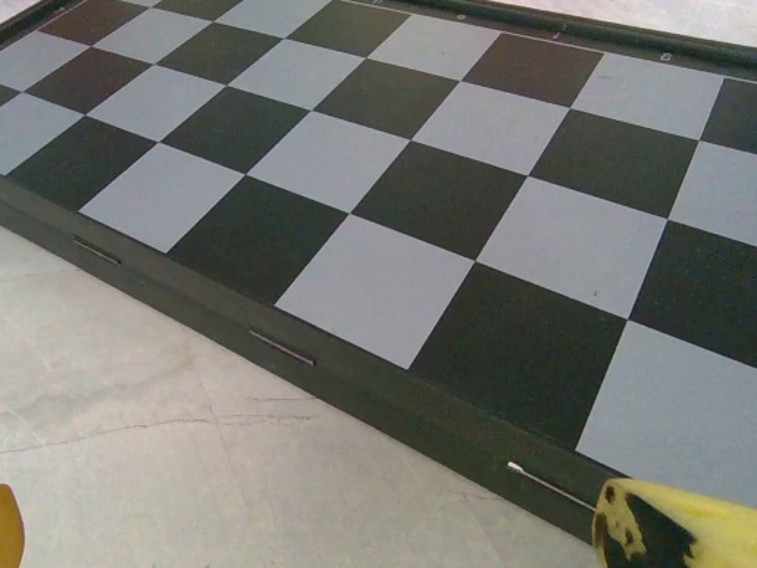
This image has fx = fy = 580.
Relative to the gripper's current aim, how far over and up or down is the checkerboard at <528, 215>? 2.6 inches right, then 0.8 inches up.
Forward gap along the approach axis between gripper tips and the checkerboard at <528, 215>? 3.7 inches.
